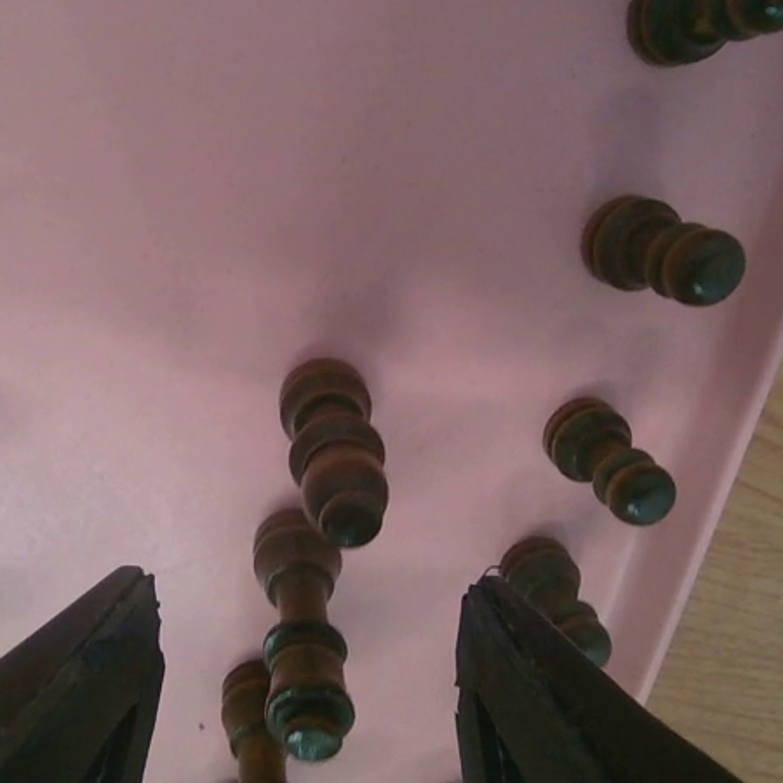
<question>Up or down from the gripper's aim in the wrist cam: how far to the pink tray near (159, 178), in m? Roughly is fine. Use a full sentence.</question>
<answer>To line the gripper up with the pink tray in its own frame, it must move 0.05 meters up.</answer>
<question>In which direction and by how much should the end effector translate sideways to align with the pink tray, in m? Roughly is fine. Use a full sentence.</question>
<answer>Seen from the wrist camera, the pink tray is offset from the fingertips by 0.03 meters left.</answer>
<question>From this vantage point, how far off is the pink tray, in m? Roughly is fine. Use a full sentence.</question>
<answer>The camera is separated from the pink tray by 0.11 meters.</answer>
